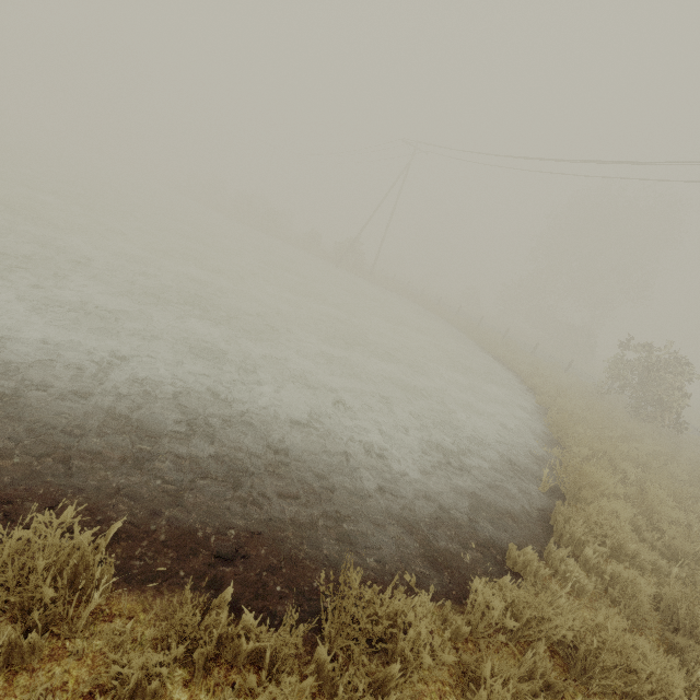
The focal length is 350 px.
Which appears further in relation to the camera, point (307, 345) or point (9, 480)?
point (307, 345)

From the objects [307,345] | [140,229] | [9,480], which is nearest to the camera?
[9,480]

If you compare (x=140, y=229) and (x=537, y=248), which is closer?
(x=140, y=229)

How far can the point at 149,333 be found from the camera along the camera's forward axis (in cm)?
662

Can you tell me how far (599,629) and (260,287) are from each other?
13.4 meters

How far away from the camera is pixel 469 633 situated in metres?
3.24

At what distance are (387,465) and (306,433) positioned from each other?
4.44 ft

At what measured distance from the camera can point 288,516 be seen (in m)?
3.73

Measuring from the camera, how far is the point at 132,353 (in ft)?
18.6

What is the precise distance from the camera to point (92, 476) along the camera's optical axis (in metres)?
3.28

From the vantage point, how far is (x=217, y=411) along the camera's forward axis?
5.04 meters

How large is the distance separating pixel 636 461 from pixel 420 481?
7374 millimetres

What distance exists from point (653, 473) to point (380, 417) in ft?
24.4

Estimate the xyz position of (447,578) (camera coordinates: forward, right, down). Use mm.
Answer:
(3771, 1055, 2457)

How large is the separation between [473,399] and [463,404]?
92 centimetres

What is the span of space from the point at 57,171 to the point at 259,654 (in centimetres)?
3209

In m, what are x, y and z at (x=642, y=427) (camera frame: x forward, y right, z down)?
(13.52, 11.30, 2.98)

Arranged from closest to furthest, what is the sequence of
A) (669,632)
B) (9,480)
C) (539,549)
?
(9,480)
(669,632)
(539,549)

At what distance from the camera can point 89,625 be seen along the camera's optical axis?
221 cm

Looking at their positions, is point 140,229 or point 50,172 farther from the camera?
point 50,172

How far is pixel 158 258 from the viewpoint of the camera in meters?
12.1
